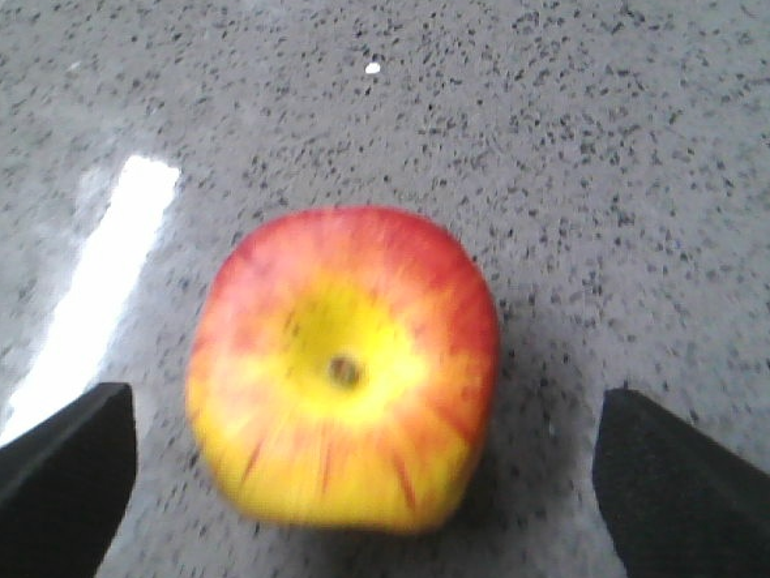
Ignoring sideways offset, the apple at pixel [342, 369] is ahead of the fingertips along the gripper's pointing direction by 0.006 m.
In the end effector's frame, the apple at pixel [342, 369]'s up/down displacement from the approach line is 0.010 m up.
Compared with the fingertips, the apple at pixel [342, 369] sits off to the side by 0.006 m left.
